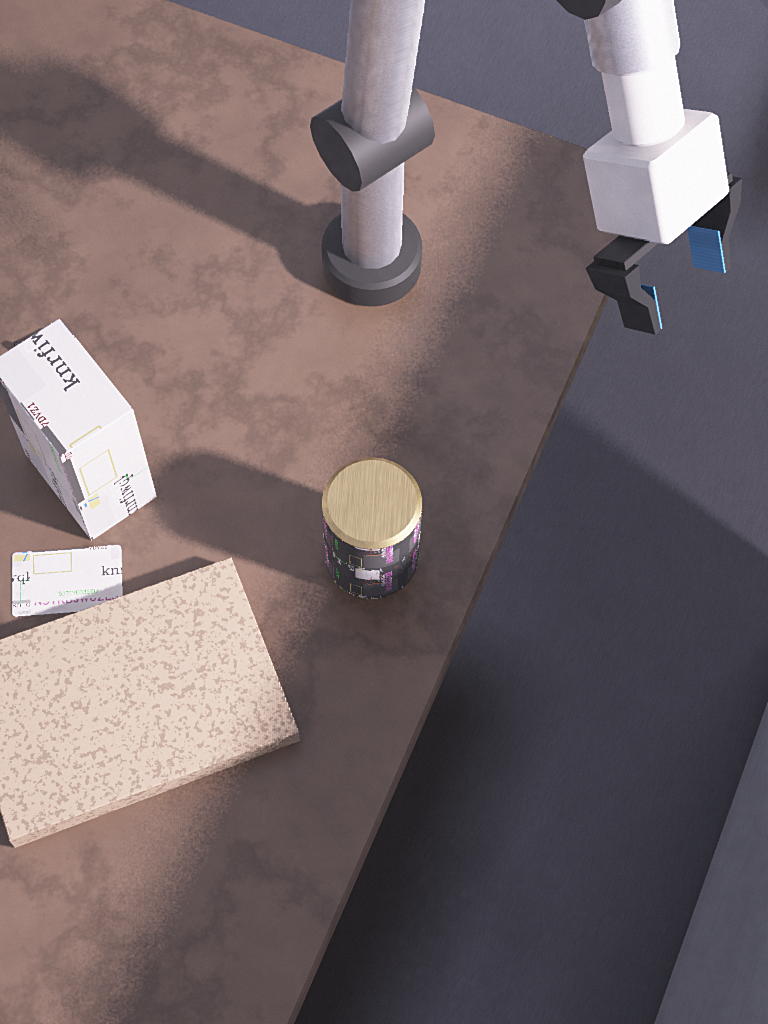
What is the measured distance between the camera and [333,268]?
4.787 ft

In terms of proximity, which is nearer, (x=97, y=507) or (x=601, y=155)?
(x=601, y=155)

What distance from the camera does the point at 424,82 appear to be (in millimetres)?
2463

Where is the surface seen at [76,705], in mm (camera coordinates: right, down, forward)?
(-231, 145, 1314)

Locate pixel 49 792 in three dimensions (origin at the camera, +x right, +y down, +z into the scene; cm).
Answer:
(-24.6, 20.6, 128.7)

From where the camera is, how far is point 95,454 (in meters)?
1.28

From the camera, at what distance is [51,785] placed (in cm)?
129.0

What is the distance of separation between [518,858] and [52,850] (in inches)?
33.22

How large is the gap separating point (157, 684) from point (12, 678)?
0.11 metres

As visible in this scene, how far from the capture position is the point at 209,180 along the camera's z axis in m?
1.53

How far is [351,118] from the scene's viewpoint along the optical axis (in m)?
1.28

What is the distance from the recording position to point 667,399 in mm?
2264

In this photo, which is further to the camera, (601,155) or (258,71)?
(258,71)

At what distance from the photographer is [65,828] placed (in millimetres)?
1299

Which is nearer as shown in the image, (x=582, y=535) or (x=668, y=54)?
(x=668, y=54)

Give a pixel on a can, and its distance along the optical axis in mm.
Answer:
[371, 527], 1282 mm

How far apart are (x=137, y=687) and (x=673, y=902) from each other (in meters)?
0.91

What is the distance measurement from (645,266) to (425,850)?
0.84 m
